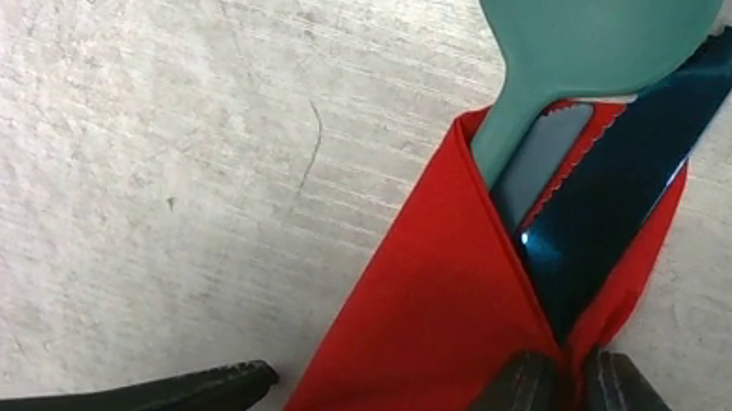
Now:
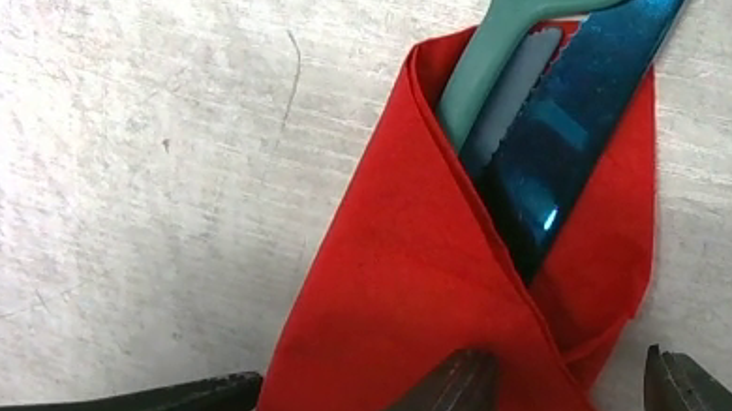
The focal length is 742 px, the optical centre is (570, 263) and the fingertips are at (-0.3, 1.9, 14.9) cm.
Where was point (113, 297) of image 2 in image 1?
[100, 350]
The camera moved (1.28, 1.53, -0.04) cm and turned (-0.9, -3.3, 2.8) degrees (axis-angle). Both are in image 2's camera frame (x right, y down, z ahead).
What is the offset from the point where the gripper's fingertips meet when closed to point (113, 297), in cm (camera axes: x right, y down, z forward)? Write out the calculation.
Same point in image 1: (100, 350)
Lens distortion: small
Corrected for the turn = (100, 350) rotated by (0.9, 3.3, -2.8) degrees = (163, 357)
Disparity in y = 357 - 297 = 60 px
Pixels from centre = 357 - 263 = 94 px
Depth = (focal length · move down - pixels from centre · move ahead) / disparity = (742 · 1.53 - 94 · (-0.04)) / 60 = (1135.26 - (-3.76)) / 60 = 1139.02 / 60 = 19.0 cm
Right of the camera ≈ -11.9 cm
Down from the camera ≈ 0.9 cm
Offset = (right, down, depth) - fingertips = (-11.9, 0.9, 19.0) - (-0.3, 1.9, 14.9) = (-11.6, -1.0, 4.1) cm
If I closed now, would that point be between the fingertips? no
